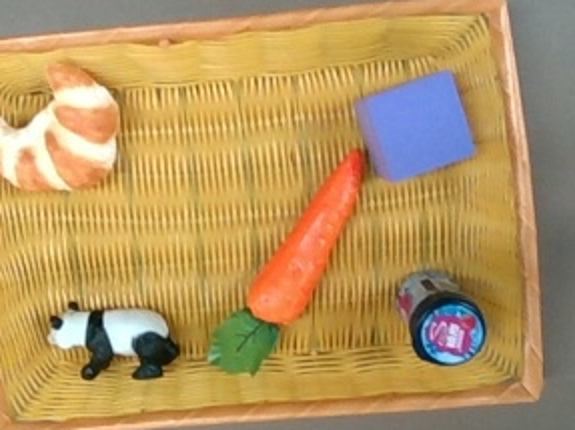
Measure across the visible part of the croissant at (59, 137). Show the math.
Physical span ≈ 9.8 cm
Edges: (8, 181), (110, 94)
Span in the image = √((110 − 8)² + (181 − 94)²) = 134 px
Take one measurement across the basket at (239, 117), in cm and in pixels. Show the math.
Physical span ≈ 28.0 cm
Edges: (221, 20), (258, 418)
Span in the image = √((258 − 221)² + (418 − 20)²) = 400 px
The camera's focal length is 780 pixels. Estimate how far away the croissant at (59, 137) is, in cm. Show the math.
Depth = focal length × physical span ÷ span in the image = 780 × 9.8 ÷ 134 = 57.0 cm
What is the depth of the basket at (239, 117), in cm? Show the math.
Depth = focal length × physical span ÷ span in the image = 780 × 28.0 ÷ 400 = 54.6 cm
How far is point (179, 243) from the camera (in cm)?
60.2
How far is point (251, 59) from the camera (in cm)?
56.3
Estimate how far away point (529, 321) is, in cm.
53.3
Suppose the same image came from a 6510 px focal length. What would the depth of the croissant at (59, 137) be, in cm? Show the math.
Depth = focal length × physical span ÷ span in the image = 6510 × 9.8 ÷ 134 = 476.1 cm
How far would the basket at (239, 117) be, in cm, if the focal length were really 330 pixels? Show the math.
Depth = focal length × physical span ÷ span in the image = 330 × 28.0 ÷ 400 = 23.1 cm
